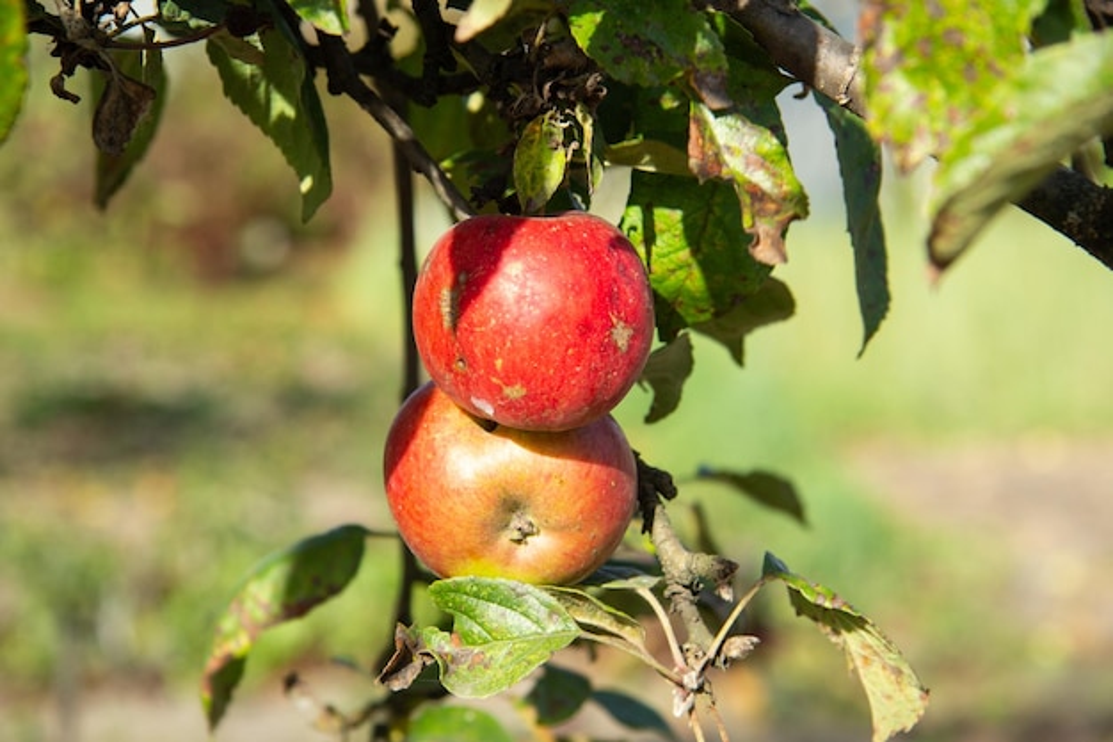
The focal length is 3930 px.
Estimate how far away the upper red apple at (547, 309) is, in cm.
112.6
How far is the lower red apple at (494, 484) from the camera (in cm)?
115.8
